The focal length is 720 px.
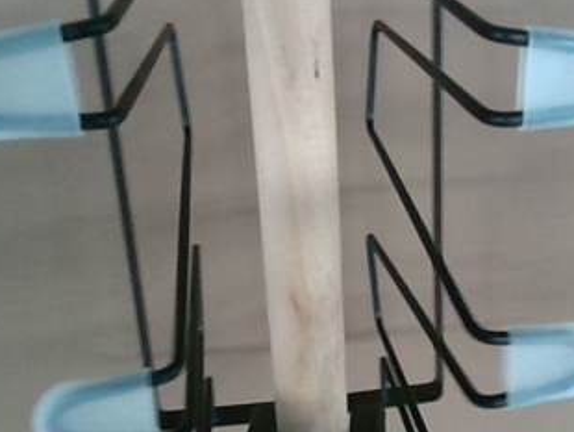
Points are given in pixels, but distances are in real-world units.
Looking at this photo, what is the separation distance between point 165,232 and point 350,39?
0.462 ft

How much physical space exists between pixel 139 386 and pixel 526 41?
117mm

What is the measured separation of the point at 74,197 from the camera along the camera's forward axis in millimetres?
382

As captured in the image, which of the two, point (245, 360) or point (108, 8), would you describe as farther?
point (245, 360)

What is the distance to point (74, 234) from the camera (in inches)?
15.42

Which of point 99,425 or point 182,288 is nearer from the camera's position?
point 99,425

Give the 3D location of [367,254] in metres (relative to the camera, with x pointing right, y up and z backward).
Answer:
(0.045, -0.021, -0.392)

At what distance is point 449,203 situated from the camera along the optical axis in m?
0.378

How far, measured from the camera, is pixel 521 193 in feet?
1.229

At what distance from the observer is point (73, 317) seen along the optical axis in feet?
1.359

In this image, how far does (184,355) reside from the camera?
370 mm

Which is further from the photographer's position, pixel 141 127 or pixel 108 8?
pixel 141 127

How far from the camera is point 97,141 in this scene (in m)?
0.369

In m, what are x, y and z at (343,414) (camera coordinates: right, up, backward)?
(0.012, -0.039, -0.144)

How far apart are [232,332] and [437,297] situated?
118mm

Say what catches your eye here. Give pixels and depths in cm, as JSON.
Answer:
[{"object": "rod", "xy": [282, 93], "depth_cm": 12.2}]

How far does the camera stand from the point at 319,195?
128 mm

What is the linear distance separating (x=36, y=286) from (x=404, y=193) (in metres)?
0.205
